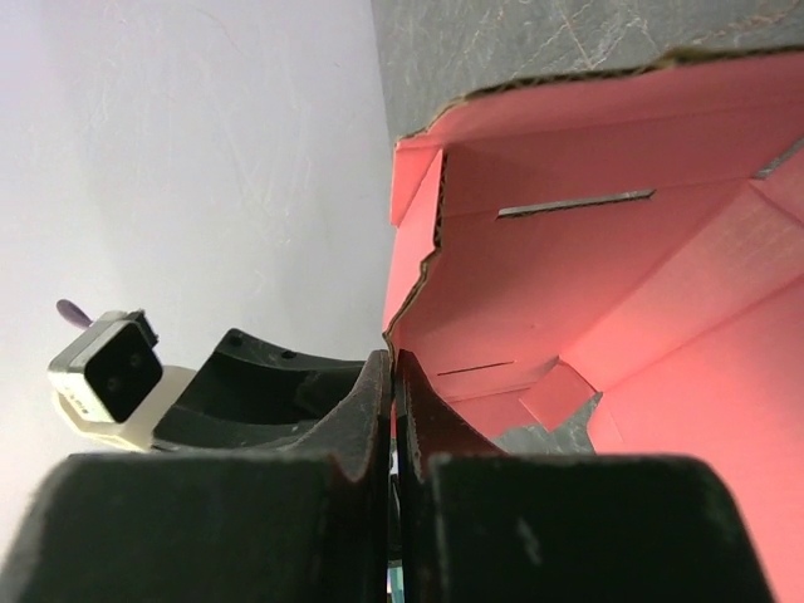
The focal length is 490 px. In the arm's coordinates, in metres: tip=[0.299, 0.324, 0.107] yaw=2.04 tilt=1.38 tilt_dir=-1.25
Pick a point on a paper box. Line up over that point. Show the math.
Paper box: at (601, 225)
Spot straight below the gripper: (629, 324)
Offset right in the picture ≈ 0.007 m (measured in the arm's xy plane; from this camera angle, the point appears left of the landing spot)
Offset up in the picture ≈ 0.047 m
Picture right, in the arm's axes = (cos(yaw), sin(yaw)) = (cos(2.04), sin(2.04)) = (-0.452, 0.892)
Picture up, in the arm's axes = (-sin(yaw), cos(yaw)) = (-0.892, -0.452)
Move = offset right · picture right + offset up · picture up = 0.007 · (-0.452, 0.892) + 0.047 · (-0.892, -0.452) = (-0.045, -0.015) m
New position = tip + move = (0.299, 0.324) + (-0.045, -0.015) = (0.254, 0.309) m
Distance to move = √((-0.045)² + (-0.015)²) = 0.047 m
Already lined up (within 0.02 m)? 0.047 ≥ 0.02, so no
